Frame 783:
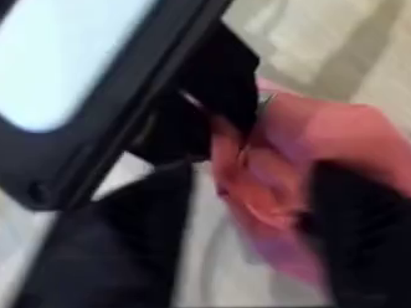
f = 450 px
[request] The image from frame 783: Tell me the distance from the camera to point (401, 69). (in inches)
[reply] About 13.3 in.
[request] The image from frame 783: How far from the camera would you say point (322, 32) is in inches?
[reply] About 13.9 in.
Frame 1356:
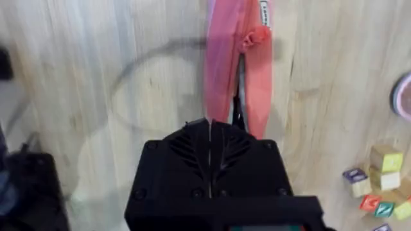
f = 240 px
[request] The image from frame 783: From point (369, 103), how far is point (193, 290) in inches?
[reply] About 8.1 in.
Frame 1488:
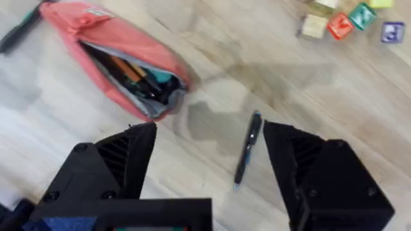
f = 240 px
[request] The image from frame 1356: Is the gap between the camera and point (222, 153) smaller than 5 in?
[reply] No.
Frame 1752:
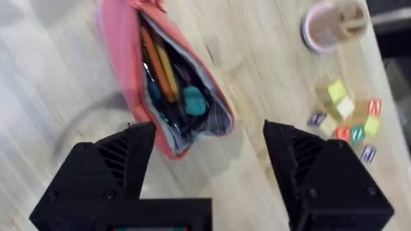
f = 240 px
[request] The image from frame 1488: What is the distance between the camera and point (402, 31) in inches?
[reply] About 13.1 in.
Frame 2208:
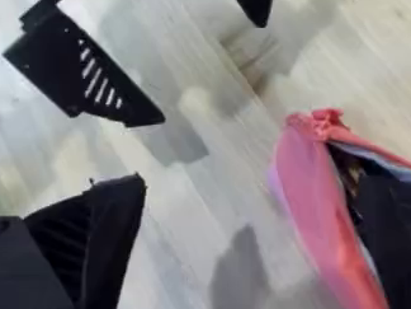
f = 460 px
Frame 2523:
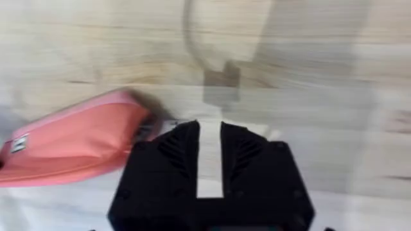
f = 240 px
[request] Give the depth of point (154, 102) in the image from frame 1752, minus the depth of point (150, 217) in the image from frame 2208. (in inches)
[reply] -5.1 in.
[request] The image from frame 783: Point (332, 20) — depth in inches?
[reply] About 13.9 in.
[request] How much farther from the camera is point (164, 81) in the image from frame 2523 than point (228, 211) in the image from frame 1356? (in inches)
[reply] 6.1 in.
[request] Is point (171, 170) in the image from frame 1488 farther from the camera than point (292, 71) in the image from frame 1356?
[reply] Yes.
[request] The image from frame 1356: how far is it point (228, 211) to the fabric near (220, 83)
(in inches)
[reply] About 7.0 in.
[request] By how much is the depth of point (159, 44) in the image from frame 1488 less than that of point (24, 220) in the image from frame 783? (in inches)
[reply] 2.5 in.
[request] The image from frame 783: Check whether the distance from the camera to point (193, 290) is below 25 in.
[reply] Yes.
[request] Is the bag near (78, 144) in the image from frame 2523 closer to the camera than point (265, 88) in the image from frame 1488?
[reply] Yes.
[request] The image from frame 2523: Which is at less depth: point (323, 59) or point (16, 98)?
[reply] Point (323, 59).
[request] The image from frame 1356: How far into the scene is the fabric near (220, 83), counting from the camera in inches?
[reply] About 10.7 in.
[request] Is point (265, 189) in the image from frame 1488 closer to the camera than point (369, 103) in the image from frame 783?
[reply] No.
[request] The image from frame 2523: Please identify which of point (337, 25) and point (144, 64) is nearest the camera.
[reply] Point (337, 25).
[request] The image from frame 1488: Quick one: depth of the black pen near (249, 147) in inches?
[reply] About 15.7 in.
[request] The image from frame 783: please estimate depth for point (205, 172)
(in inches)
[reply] About 14.7 in.
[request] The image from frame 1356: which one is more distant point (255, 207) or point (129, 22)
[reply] Point (129, 22).
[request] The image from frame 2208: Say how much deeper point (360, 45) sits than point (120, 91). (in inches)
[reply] About 4.0 in.
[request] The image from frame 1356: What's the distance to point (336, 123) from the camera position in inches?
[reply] About 15.0 in.
